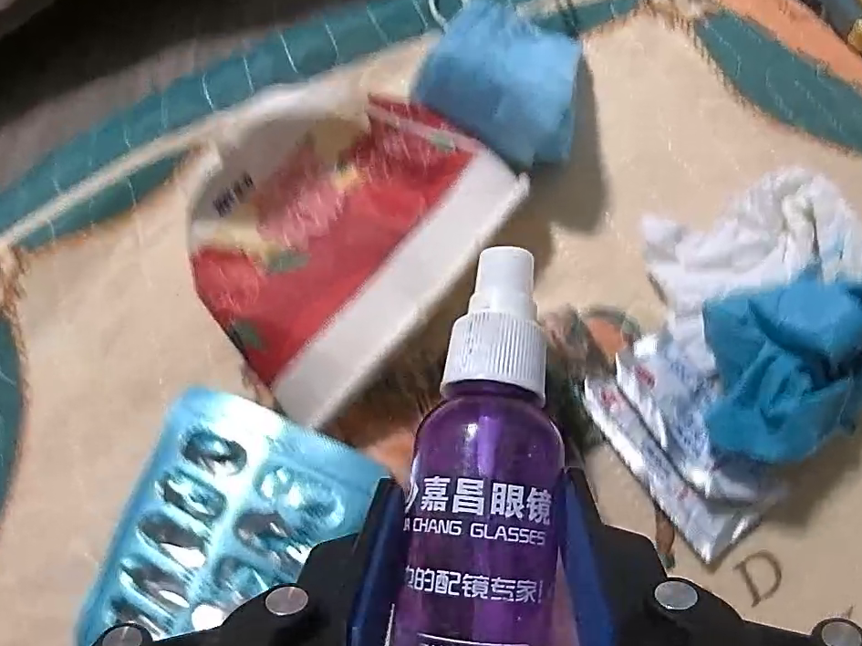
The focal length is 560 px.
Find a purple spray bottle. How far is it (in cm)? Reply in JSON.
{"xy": [471, 621], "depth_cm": 9.2}
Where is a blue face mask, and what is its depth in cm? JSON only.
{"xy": [501, 78], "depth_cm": 14.8}
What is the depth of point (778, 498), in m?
0.130
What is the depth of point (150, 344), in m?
0.159
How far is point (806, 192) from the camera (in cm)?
15.4
